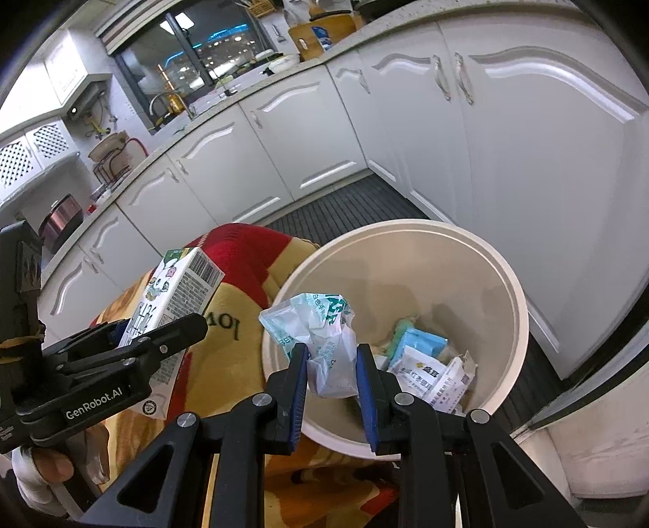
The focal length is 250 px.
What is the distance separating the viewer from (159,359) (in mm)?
112

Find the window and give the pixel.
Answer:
(202, 53)

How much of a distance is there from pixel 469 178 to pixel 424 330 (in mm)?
377

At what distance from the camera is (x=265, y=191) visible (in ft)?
4.159

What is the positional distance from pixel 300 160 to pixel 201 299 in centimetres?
123.7

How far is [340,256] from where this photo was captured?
12.63 inches

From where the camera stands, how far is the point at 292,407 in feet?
0.250

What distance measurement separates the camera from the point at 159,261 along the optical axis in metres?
1.305

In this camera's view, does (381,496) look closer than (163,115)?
Yes

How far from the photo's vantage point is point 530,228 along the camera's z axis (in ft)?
1.143

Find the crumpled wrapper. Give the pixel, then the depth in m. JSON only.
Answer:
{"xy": [324, 345], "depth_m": 0.125}

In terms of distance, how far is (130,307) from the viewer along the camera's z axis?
1.064 ft

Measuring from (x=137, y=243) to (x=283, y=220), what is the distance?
35.42 inches

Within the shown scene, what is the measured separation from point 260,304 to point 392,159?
88.6cm

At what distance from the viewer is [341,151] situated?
120.0 cm

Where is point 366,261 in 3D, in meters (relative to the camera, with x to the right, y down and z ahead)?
(0.054, -0.036, 0.332)

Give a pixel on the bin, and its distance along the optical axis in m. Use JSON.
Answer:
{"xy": [515, 308], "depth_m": 0.175}

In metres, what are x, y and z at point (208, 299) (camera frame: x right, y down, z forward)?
(-0.084, 0.007, 0.166)

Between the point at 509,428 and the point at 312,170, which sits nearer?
the point at 509,428

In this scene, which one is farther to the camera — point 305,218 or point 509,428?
point 305,218
